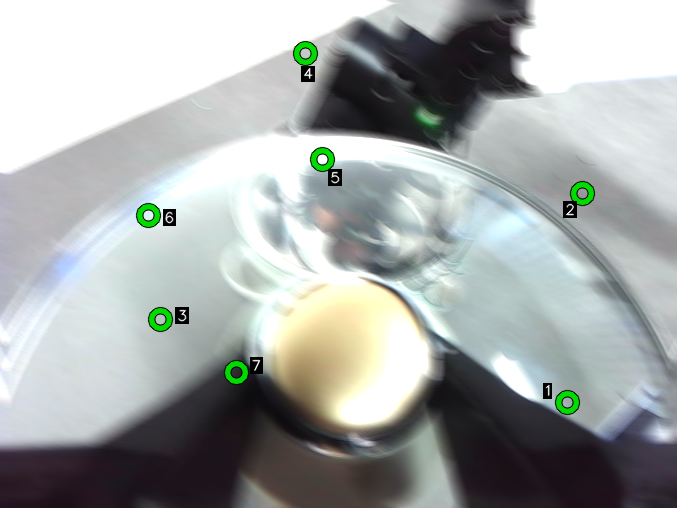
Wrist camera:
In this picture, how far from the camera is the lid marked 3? 57.0 centimetres.
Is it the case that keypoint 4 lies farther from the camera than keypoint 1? Yes.
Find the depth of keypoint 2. 65.7 centimetres.
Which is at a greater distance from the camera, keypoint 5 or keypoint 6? Keypoint 5.
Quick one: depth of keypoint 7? 10.6 centimetres.
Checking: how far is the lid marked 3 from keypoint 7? 50.6 centimetres.
